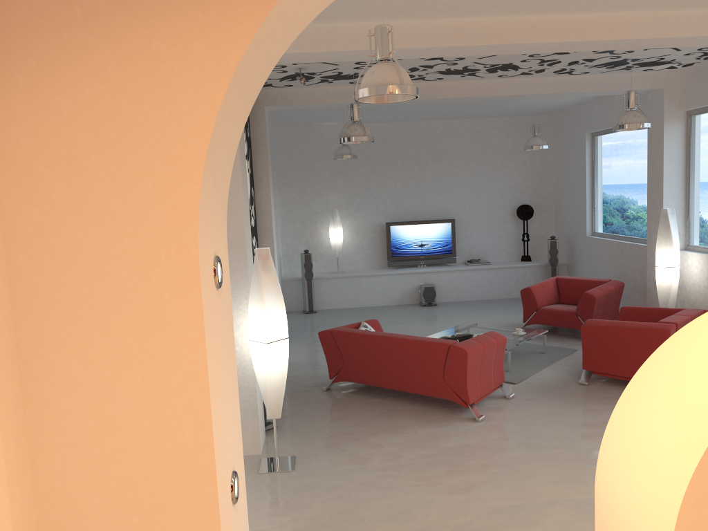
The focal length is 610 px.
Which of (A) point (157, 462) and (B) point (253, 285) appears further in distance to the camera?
(B) point (253, 285)

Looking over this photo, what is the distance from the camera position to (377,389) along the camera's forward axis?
22.3ft

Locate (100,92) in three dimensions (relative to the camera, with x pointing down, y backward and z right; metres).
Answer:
(-0.44, -1.58, -0.65)

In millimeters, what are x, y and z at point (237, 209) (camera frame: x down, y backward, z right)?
(-458, -4984, -947)

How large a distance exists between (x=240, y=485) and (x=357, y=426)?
3.72 m

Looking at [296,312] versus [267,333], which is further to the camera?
[296,312]

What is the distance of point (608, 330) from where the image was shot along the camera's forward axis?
6.37m

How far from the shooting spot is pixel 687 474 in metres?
1.80

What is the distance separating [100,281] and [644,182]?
357 inches

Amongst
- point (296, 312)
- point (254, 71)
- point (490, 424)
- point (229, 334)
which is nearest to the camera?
point (254, 71)

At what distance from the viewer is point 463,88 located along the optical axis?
773 centimetres

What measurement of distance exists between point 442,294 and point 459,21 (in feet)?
24.2

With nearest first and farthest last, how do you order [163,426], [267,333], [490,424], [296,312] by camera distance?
[163,426], [267,333], [490,424], [296,312]

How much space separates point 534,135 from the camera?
9.61 m

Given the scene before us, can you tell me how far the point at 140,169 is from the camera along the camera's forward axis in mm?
1602

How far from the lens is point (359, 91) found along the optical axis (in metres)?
3.48

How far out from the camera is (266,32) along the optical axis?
167 cm

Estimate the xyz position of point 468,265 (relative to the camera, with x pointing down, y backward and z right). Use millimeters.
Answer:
(7, -11965, 2233)

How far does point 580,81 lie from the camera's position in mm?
7797

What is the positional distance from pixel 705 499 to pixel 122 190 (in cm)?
187

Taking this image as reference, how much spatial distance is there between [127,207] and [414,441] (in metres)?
4.24

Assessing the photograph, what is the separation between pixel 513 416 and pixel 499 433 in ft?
1.42

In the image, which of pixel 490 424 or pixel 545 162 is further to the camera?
pixel 545 162
